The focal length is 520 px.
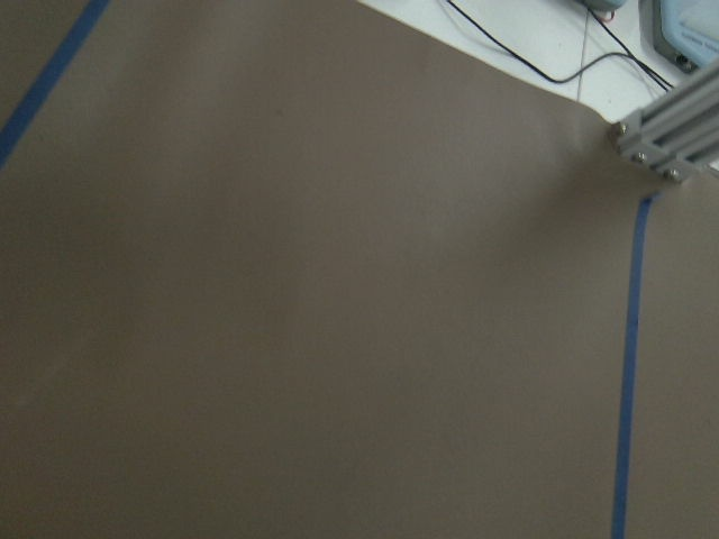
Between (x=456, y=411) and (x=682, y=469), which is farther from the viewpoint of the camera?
(x=682, y=469)

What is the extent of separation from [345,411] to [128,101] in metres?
0.209

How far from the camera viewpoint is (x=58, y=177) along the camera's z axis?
0.875 feet

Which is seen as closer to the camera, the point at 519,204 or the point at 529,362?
the point at 529,362

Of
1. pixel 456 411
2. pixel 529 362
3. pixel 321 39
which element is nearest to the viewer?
pixel 456 411

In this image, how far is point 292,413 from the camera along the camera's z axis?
0.884 feet

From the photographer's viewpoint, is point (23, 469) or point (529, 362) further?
point (529, 362)

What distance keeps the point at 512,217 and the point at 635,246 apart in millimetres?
105

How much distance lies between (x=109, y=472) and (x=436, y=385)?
0.172 m

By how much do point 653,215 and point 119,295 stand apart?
0.376 meters

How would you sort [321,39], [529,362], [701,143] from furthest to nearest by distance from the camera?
[701,143], [321,39], [529,362]

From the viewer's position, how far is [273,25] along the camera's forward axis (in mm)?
339

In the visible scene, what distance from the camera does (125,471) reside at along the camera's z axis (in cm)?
23.8

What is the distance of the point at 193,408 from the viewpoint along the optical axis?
0.255 meters

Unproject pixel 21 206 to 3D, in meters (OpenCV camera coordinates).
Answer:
(-0.167, -0.033, 0.257)

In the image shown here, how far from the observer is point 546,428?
0.316 meters

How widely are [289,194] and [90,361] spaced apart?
13.7 cm

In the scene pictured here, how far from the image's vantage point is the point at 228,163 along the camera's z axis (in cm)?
30.0

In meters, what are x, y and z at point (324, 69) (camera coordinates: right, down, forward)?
(-0.024, -0.134, 0.343)

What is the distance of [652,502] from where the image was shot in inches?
12.84

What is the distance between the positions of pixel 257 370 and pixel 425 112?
20.8cm

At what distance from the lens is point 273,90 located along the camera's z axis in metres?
0.325

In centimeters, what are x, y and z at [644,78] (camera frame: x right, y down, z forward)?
(33.7, -23.1, 61.8)
